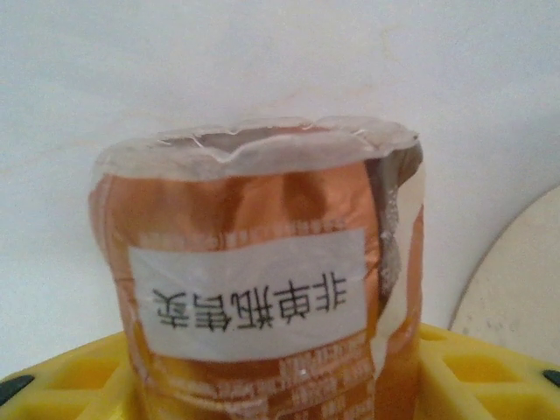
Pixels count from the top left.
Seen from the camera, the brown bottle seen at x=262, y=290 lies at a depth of 55 mm.
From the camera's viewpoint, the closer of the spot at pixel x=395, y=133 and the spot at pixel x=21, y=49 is the spot at pixel x=21, y=49.
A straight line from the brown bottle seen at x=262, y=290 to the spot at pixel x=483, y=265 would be 135 mm long.
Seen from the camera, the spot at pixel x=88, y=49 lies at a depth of 102 mm.
